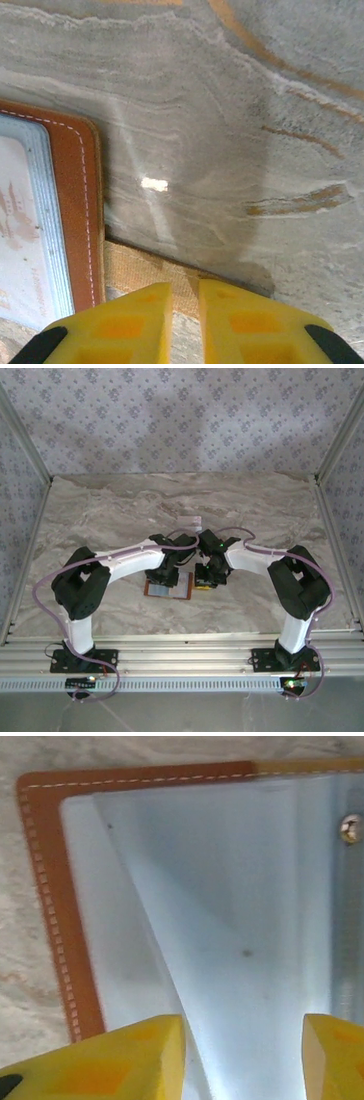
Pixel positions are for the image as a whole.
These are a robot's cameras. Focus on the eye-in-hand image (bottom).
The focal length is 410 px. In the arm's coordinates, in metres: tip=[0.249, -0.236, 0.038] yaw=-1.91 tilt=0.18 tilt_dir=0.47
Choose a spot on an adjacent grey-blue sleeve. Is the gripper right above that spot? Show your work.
Adjacent grey-blue sleeve: at (232, 924)
Spot straight below the gripper: (251, 990)
Error right in the image ≈ -0.004 m
Error up in the image ≈ 0.019 m
Image right, in the arm's axes = (cos(yaw), sin(yaw)) = (cos(-1.91), sin(-1.91)) = (-0.333, -0.943)
Image up, in the arm's axes = (-sin(yaw), cos(yaw)) = (0.943, -0.333)
Move = error right · image right + error up · image up = -0.004 · (-0.333, -0.943) + 0.019 · (0.943, -0.333) = (0.019, -0.003) m
Target = tip + move = (0.249, -0.236) + (0.019, -0.003) = (0.268, -0.239) m
Distance to move = √(0.019² + (-0.003)²) = 0.019 m
Lined up (within 0.02 m)? 0.019 < 0.02, so yes
